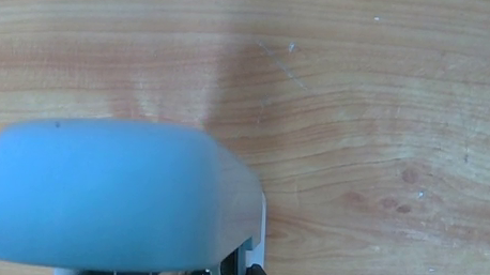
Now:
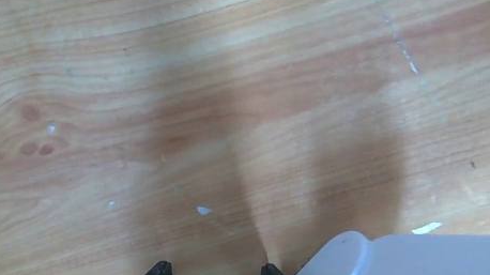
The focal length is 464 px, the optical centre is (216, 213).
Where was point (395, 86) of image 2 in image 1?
out of view
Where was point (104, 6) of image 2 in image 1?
out of view
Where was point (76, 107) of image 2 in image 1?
[453, 186]
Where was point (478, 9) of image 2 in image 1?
out of view
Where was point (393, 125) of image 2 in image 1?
out of view
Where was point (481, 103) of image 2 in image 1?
out of view
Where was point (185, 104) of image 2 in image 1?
out of view
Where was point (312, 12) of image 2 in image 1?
out of view
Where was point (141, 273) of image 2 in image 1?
out of view
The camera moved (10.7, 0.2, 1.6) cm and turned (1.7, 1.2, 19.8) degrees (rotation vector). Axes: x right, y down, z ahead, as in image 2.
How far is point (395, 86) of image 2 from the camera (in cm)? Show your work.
Same point in image 1: out of view, so can't triangulate
Estimated depth ≈ 12.9 cm
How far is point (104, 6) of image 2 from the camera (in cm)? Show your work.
Same point in image 1: out of view, so can't triangulate
Estimated depth ≈ 12.3 cm
